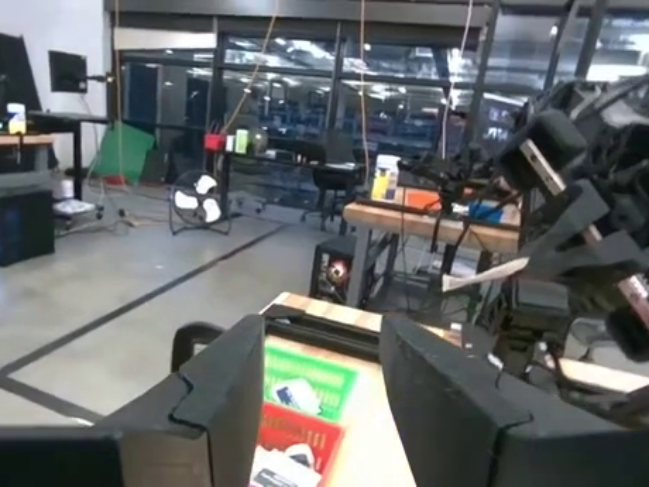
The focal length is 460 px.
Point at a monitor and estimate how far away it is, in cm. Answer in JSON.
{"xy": [69, 75], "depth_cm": 379.7}
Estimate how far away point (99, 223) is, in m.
4.361
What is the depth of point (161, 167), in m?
5.458
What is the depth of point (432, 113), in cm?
436.5
